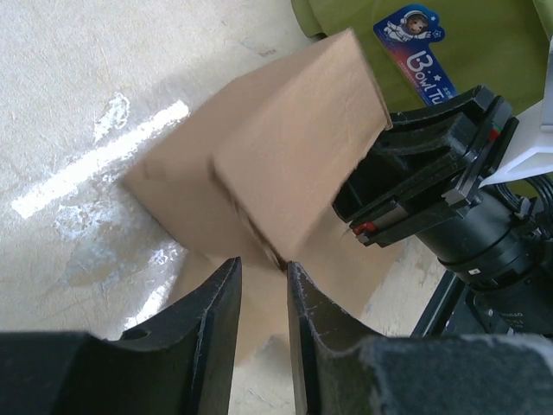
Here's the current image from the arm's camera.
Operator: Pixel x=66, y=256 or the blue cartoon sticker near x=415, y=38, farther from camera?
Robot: When pixel x=66, y=256 and the blue cartoon sticker near x=415, y=38 are compared by camera distance, the farther is the blue cartoon sticker near x=415, y=38.
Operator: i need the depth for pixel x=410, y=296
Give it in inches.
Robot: From the viewpoint of this photo, pixel x=410, y=296 is 14.0in away.
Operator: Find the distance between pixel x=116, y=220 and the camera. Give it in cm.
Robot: From the lens, pixel x=116, y=220 is about 19.9cm away.
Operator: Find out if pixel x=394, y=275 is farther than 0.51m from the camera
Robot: nope
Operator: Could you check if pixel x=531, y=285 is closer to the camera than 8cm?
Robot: nope
